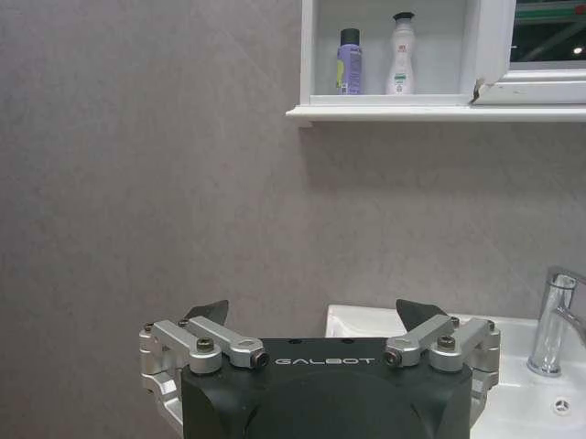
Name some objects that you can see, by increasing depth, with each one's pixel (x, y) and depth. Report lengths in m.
- chrome faucet: [561, 283]; 0.598 m
- white sink: [525, 404]; 0.605 m
- white wall cabinet: [465, 71]; 0.616 m
- purple bottle: [349, 71]; 0.633 m
- white bottle: [401, 79]; 0.635 m

